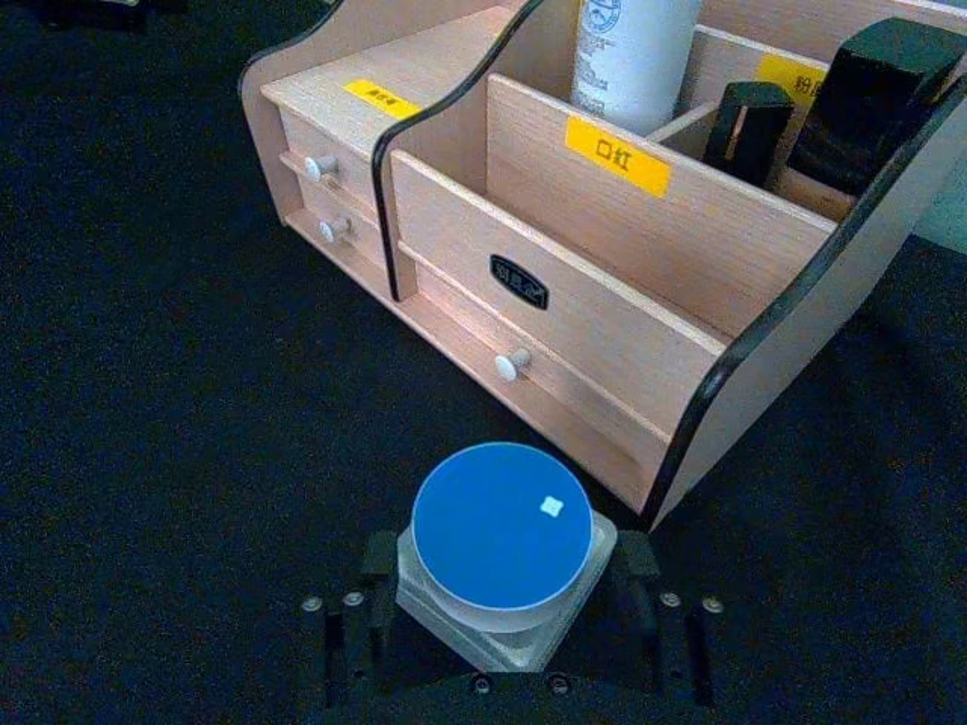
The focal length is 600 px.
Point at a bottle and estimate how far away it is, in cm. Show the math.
Position in the image: (632, 41)
Edge pixels: (575, 54), (685, 69)
Apparent size = sqrt((685 - 575)^2 + (69 - 54)^2) = 111 px
Real size: about 4.3 cm
Depth = focal length * real size / apparent size = 600 * 4.3 / 111 = 23.2 cm
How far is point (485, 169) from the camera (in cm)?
29.5
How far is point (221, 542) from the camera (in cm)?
23.0
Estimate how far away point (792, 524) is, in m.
0.230
